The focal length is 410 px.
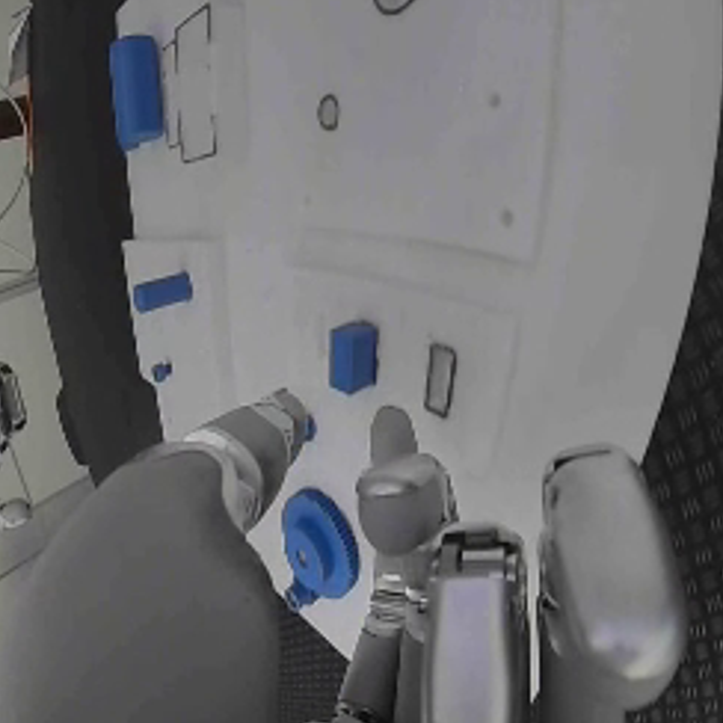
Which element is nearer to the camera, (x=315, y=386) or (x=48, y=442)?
(x=315, y=386)

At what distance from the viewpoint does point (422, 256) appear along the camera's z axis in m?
0.159

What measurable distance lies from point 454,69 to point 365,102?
38mm

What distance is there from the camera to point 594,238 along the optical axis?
0.117 meters

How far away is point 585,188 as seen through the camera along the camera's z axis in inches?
4.55

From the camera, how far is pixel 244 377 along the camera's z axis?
0.260m

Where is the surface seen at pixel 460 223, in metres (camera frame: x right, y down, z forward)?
(0.035, -0.040, 0.141)

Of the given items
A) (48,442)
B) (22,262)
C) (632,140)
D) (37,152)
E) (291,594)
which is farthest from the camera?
(48,442)

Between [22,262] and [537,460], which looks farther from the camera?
[22,262]

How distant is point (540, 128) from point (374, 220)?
7.0 centimetres

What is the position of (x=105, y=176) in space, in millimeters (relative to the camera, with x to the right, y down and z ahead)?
(-263, -175, 371)

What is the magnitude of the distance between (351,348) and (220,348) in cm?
12.9

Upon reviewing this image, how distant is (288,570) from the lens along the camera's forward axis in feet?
0.884

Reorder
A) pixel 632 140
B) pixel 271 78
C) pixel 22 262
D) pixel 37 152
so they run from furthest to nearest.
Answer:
1. pixel 22 262
2. pixel 37 152
3. pixel 271 78
4. pixel 632 140

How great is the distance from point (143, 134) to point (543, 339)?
0.271 meters

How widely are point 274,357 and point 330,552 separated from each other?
97mm

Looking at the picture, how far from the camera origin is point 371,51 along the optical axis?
148 millimetres

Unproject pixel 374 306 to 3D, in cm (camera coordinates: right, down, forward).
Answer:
(0.6, -1.9, 17.3)

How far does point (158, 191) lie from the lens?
288 millimetres

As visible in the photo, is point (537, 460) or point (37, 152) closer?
point (537, 460)

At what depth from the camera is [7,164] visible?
3.398ft

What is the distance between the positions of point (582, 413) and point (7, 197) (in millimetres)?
1696

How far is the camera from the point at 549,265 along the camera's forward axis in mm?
128
